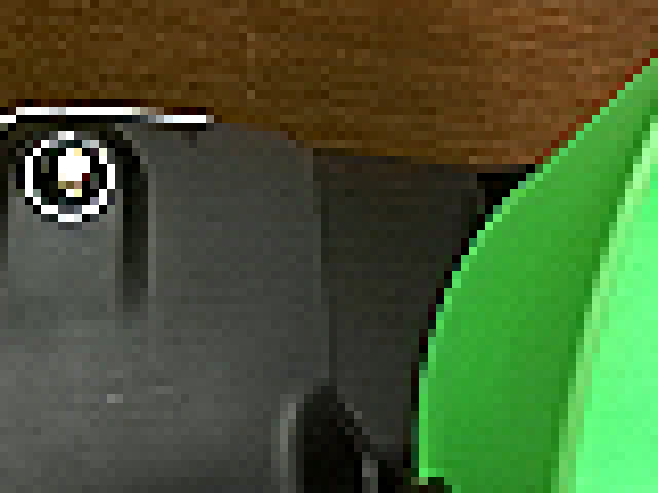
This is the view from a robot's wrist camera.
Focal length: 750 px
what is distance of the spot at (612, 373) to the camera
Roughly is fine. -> Approximately 17 centimetres.
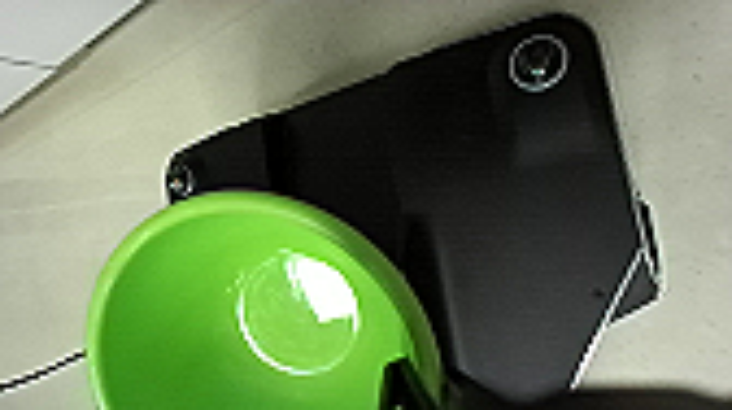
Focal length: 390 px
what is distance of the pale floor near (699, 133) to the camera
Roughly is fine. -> Approximately 56 centimetres.
